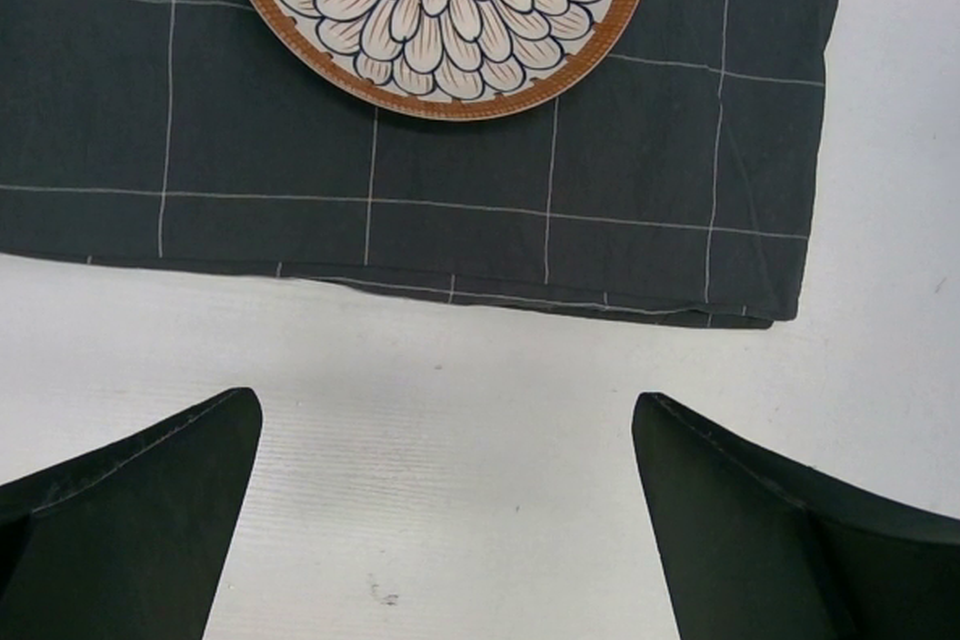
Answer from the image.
Q1. The cloth located at [143, 127] to the right of the gripper? Answer in JSON.
A1. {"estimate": false}

Q2. In the picture, does the plate located at [434, 25] sit to the left or to the right of the jaws of the gripper? Answer in JSON.
A2. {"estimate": "left"}

Q3. Image-space vertical direction needed to move the cloth located at [143, 127] onto the plate located at [434, 25]: up or down? Answer in JSON.
A3. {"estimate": "up"}

